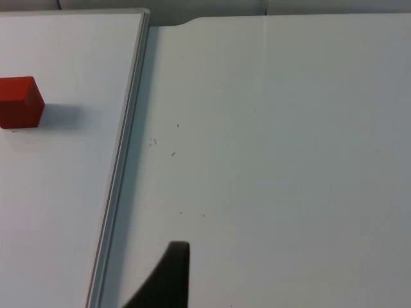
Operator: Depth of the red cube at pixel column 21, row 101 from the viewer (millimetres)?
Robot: Approximately 506 millimetres.
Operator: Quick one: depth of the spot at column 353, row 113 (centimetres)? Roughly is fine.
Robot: Looks like 54 centimetres.
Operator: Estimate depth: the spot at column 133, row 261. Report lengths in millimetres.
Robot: It's roughly 416 millimetres from the lens.
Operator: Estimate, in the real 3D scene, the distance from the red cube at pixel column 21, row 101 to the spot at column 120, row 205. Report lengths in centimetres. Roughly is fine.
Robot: Somewhere around 19 centimetres.
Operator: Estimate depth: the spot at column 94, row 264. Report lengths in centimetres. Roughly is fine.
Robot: I'd say 41 centimetres.
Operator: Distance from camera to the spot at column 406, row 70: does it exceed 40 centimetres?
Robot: Yes
